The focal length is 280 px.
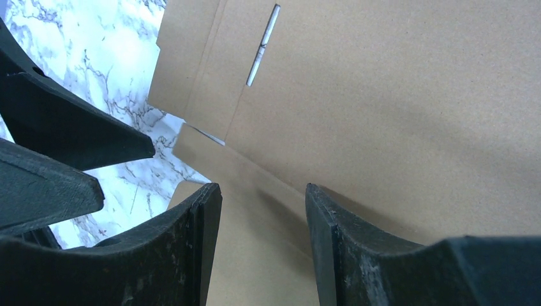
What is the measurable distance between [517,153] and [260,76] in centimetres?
13.0

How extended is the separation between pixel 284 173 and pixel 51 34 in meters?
0.347

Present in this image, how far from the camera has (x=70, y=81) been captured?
301 millimetres

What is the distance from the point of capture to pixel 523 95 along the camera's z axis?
0.107 metres

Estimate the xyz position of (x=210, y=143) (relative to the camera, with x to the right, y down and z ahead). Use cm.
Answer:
(-4.3, -0.8, 19.3)

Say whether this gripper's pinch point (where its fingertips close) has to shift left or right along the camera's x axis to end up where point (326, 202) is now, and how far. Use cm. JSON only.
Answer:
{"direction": "right", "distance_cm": 2.7}

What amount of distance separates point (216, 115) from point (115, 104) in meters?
0.127

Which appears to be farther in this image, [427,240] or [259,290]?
[259,290]

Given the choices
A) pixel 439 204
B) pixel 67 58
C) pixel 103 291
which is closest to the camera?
pixel 103 291

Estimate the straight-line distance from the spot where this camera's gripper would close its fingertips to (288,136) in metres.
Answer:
0.035

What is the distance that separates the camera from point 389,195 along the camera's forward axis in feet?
0.437

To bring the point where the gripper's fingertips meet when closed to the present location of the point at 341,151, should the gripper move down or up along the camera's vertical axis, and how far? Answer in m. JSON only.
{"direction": "up", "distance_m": 0.021}

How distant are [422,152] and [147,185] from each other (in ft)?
0.673

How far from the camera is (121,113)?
0.822 ft

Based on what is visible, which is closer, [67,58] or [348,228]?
[348,228]

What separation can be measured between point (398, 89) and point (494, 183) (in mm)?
56

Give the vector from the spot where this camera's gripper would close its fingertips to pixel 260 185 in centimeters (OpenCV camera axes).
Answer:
(-0.2, 0.0, 2.3)

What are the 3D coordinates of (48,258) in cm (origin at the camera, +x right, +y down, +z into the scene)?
(-3.3, 1.5, 4.0)

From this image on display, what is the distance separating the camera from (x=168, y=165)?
217mm

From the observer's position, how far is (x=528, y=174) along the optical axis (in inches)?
4.20

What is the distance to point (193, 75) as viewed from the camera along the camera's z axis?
0.659 ft

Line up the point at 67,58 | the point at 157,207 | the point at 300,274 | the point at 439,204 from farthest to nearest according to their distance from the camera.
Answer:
the point at 67,58 → the point at 157,207 → the point at 300,274 → the point at 439,204

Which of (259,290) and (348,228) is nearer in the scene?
(348,228)

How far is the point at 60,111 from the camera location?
160mm

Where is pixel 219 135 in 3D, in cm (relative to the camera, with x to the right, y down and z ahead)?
(-3.6, -1.3, 18.8)

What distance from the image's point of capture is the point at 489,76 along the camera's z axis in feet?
0.369

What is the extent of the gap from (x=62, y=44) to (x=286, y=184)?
0.319 metres
